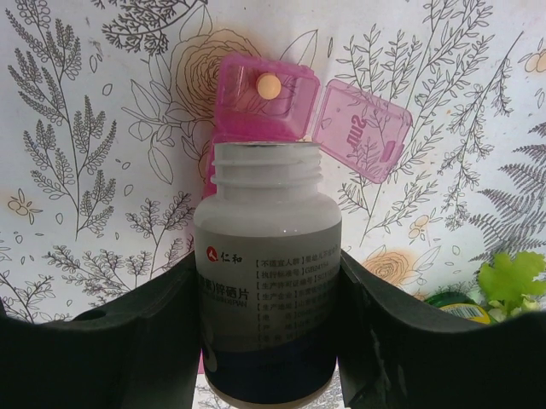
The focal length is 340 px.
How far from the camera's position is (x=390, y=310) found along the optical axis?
0.076 meters

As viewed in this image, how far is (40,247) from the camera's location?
0.554ft

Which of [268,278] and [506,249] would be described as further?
[506,249]

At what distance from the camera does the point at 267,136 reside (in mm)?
137

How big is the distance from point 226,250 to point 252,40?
0.090m

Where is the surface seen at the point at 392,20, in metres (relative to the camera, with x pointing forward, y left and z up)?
(0.142, -0.051, 0.081)

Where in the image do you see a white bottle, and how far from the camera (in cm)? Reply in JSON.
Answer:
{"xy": [266, 255], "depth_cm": 9.3}

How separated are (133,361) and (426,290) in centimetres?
24.9

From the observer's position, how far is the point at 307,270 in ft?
0.319

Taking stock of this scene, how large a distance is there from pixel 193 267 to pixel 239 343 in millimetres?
29

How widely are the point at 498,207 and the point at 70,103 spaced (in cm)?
25.6

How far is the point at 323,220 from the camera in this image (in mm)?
99

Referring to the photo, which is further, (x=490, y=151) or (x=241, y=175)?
(x=490, y=151)

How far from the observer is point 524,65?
0.551 feet

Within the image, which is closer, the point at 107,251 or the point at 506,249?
the point at 107,251

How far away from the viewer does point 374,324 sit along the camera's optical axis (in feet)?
0.256

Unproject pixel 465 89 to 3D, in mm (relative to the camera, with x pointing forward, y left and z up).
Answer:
(168, -97, 61)

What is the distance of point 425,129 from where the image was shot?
0.177 meters
